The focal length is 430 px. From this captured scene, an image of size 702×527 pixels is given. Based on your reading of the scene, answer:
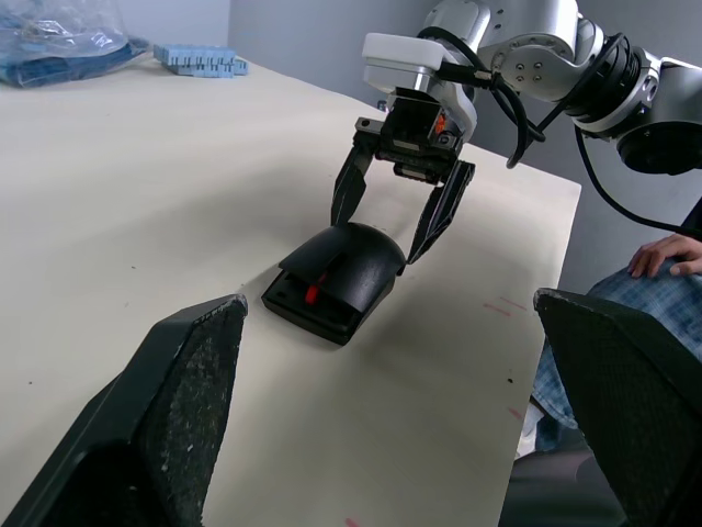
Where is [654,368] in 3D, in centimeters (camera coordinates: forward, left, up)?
(6.4, -4.5, -1.6)

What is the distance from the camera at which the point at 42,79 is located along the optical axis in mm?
498

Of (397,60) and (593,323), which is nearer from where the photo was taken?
(593,323)

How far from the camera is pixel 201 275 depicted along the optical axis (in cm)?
26.9

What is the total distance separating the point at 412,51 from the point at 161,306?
0.645 feet

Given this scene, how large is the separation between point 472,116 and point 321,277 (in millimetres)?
154

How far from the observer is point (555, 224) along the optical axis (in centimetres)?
49.2

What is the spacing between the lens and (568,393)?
89mm

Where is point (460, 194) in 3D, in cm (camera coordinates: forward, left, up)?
(29.6, -7.2, 4.8)

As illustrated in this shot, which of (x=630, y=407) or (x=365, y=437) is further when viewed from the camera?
(x=365, y=437)

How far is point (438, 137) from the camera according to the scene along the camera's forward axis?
291 mm

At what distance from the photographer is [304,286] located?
0.254 metres

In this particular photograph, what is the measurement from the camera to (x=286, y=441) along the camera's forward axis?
0.182 metres

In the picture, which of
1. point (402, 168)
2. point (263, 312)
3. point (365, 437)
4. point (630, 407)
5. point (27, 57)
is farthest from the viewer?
point (27, 57)

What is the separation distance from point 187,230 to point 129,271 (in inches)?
2.43

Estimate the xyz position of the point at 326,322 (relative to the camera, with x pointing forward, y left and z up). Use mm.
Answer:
(237, 16, -31)

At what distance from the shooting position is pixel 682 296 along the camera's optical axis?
0.833 m

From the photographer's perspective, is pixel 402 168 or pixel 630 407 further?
pixel 402 168

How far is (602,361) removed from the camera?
7.7cm

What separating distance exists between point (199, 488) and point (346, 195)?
261mm

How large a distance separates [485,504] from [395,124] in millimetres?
226

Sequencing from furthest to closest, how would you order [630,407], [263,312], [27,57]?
1. [27,57]
2. [263,312]
3. [630,407]

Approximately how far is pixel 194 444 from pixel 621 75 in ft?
1.159
